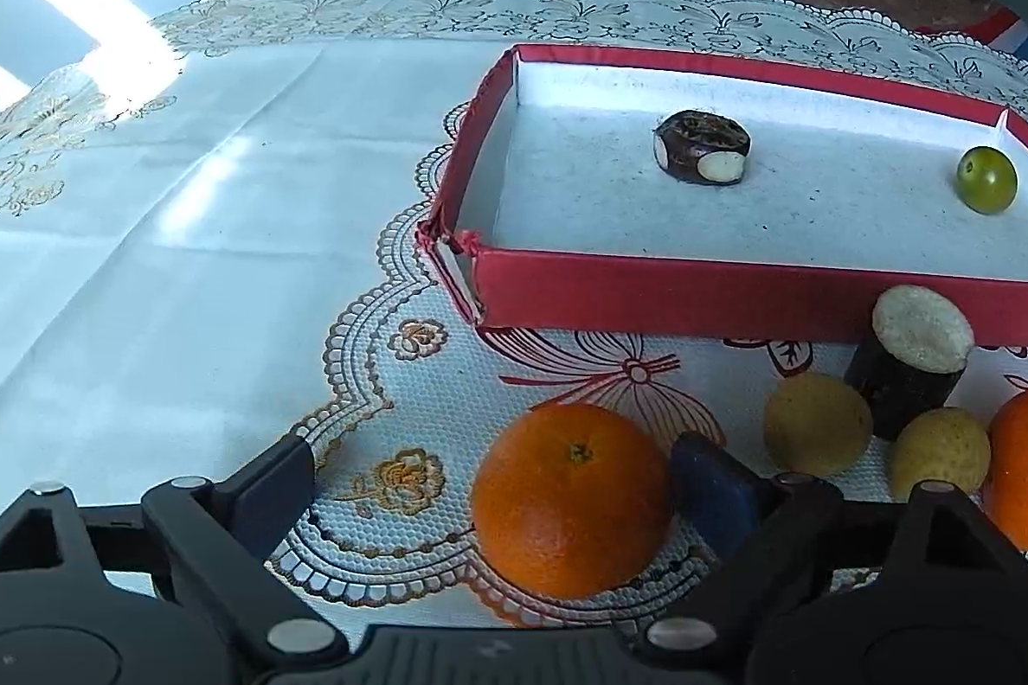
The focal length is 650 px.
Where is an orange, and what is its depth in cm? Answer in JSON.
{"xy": [569, 493], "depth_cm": 12.1}
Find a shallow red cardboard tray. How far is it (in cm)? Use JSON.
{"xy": [497, 286], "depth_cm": 18.2}
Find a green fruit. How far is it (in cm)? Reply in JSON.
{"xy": [987, 181], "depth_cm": 24.2}
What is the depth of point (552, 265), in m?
0.173
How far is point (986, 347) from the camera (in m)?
0.187
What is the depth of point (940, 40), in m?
0.512
